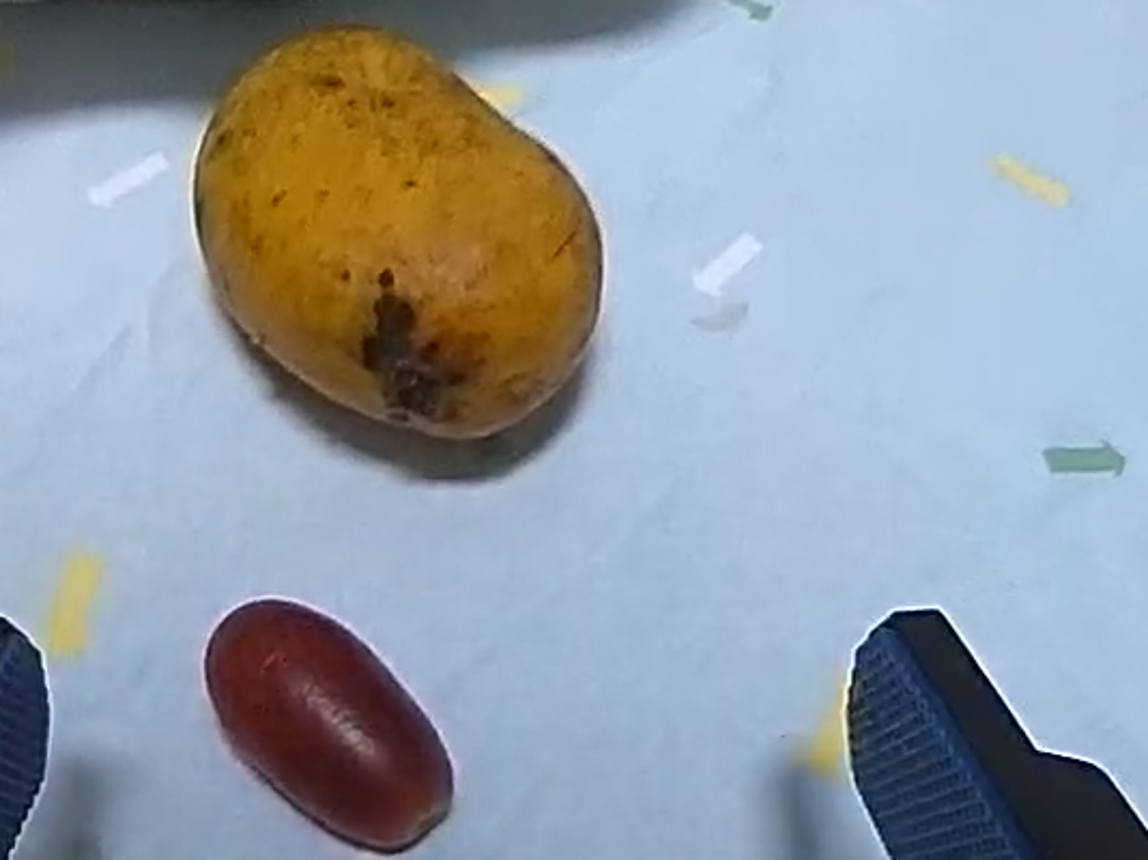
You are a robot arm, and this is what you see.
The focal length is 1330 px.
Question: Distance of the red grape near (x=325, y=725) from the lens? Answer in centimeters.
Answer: 13.6 cm

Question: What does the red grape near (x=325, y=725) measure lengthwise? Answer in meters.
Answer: 0.033 m

